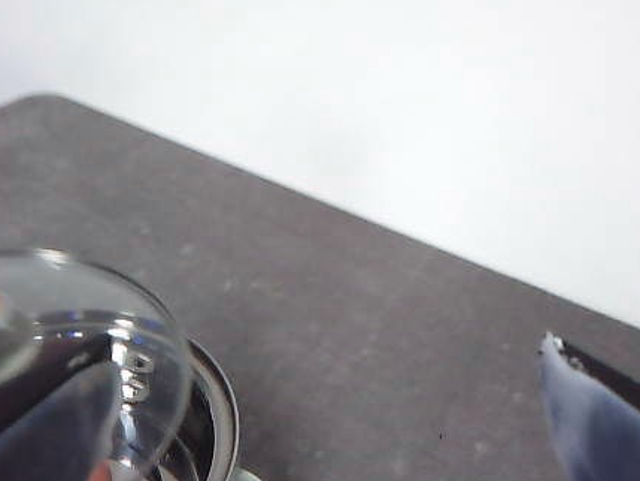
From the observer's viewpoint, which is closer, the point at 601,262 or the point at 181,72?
the point at 601,262

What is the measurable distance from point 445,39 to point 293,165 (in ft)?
0.952

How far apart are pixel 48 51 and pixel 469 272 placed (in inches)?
28.07

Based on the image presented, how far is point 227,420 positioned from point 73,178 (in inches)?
21.88

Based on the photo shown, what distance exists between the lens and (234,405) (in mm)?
488

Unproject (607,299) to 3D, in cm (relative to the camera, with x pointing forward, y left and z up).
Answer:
(82.6, -35.4, -7.2)

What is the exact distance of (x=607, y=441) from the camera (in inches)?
4.19

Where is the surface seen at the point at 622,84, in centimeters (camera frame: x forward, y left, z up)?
(68.4, -31.1, 16.0)

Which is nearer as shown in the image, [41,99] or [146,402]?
[146,402]

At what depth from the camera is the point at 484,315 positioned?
31.81 inches

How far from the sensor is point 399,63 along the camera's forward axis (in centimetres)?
78.8

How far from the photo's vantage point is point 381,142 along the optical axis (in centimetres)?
85.9

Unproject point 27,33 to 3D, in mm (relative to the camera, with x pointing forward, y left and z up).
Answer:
(1033, 447, 317)

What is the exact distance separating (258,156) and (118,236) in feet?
0.774

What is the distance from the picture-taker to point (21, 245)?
80.1 cm

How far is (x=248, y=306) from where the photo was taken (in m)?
0.771

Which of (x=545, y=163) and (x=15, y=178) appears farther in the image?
(x=15, y=178)

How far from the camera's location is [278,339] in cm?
73.7

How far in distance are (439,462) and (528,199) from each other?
1.103ft

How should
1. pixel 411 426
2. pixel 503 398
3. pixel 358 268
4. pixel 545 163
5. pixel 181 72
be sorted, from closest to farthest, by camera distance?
pixel 411 426
pixel 503 398
pixel 545 163
pixel 358 268
pixel 181 72

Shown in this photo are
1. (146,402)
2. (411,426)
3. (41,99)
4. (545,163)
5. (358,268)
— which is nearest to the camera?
(146,402)

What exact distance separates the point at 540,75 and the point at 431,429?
389 millimetres

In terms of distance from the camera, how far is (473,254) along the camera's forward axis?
88.2 centimetres
